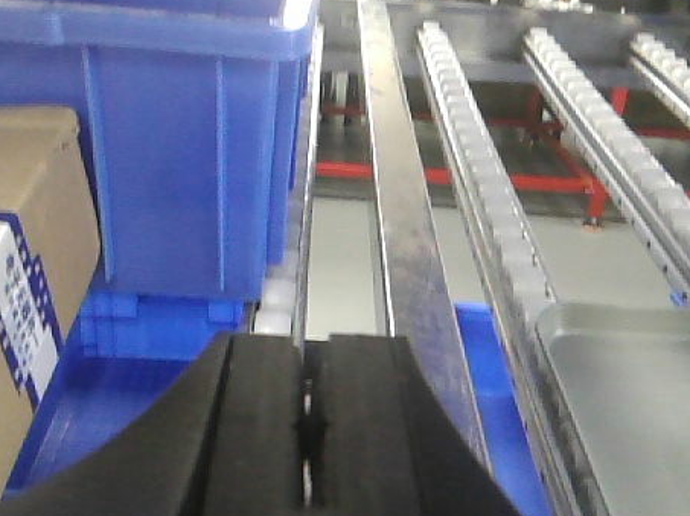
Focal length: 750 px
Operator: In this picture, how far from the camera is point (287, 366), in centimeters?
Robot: about 10.5 centimeters
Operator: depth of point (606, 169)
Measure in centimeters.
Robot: about 71.0 centimeters
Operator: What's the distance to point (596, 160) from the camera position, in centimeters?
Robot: about 73.3 centimeters
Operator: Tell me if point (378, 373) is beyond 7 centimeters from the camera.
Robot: yes
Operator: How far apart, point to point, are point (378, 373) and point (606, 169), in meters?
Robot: about 0.660 meters
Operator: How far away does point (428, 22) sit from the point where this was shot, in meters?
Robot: about 1.037 meters
